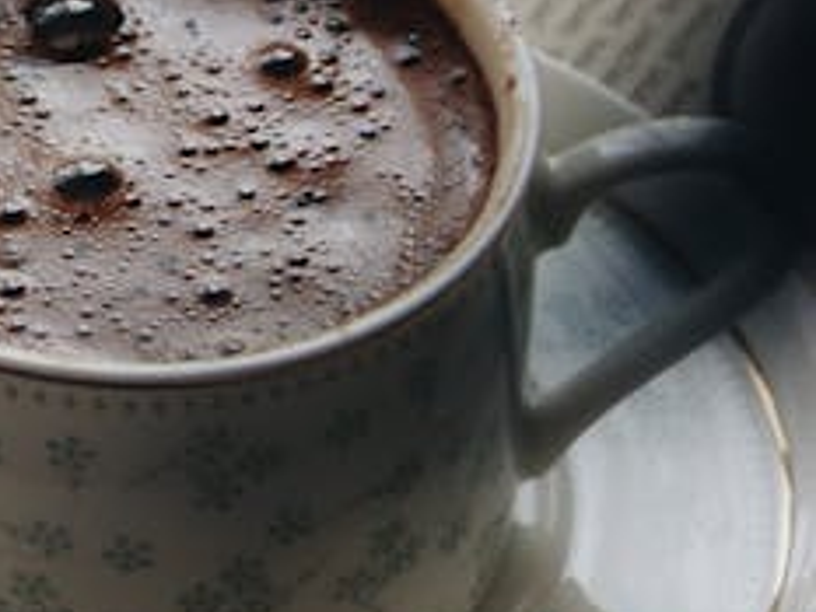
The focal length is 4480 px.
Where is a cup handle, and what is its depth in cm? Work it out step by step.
Pixel: (688, 309)
Opposite edges: (544, 470), (716, 117)
Apparent size = sqrt((716 - 544)^2 + (470 - 117)^2) = 393 px
Actual size: about 3.4 cm
Distance = focal length * actual size / apparent size = 4480 * 3.4 / 393 = 38.8 cm
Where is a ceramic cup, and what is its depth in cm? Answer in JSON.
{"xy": [173, 463], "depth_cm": 35.5}
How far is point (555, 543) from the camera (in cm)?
39.7
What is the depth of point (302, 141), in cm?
38.3
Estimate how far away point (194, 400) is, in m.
0.35
